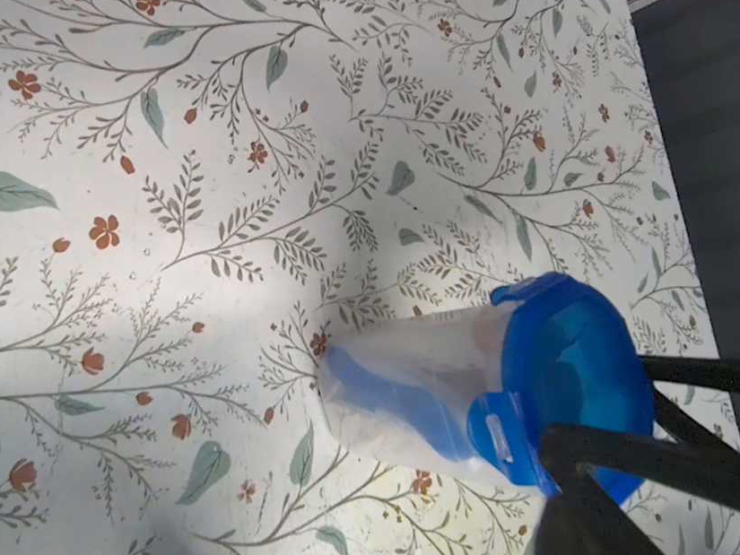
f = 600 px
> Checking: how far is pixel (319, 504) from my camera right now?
Estimated at 0.355 m.
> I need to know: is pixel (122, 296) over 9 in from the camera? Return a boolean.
True
